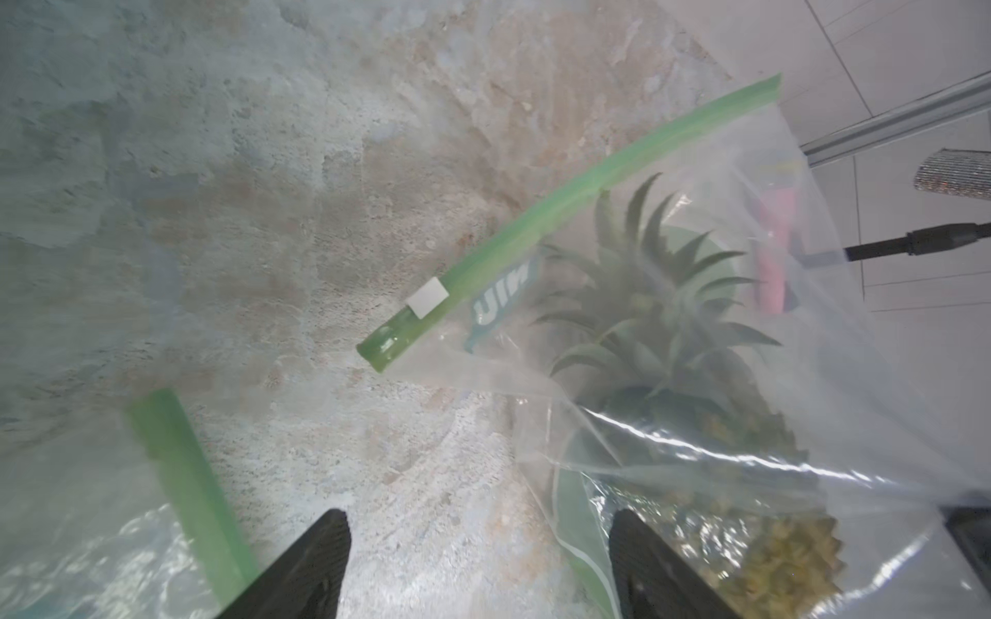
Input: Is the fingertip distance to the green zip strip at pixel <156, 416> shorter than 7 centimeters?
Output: no
